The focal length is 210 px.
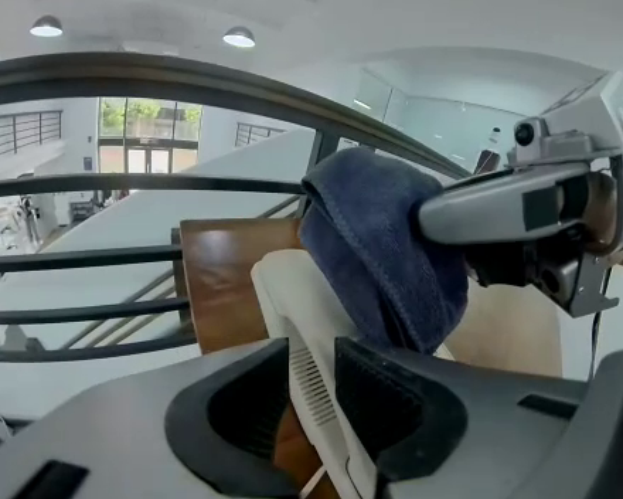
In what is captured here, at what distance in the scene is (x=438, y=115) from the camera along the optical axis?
3.70 meters

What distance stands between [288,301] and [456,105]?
531.5cm

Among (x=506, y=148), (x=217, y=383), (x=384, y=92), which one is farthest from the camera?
(x=384, y=92)

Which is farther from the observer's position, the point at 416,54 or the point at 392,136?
the point at 416,54

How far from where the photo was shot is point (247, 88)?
321mm

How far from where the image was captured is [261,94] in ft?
1.11

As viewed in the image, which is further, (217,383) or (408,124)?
(408,124)

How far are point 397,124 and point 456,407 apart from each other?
5.78 meters

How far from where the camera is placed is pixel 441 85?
10.636ft

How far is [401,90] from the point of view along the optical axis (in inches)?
155.91

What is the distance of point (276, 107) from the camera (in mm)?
372

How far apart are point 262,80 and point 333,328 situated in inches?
17.05

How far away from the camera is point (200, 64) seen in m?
0.26

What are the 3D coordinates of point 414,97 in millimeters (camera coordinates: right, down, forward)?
(2396, -3546, 4019)

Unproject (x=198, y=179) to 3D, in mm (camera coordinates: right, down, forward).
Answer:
(-240, -147, 411)

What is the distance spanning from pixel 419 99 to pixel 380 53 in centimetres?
224.5

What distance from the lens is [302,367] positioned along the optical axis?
13.4 centimetres

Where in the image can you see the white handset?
[285,294]
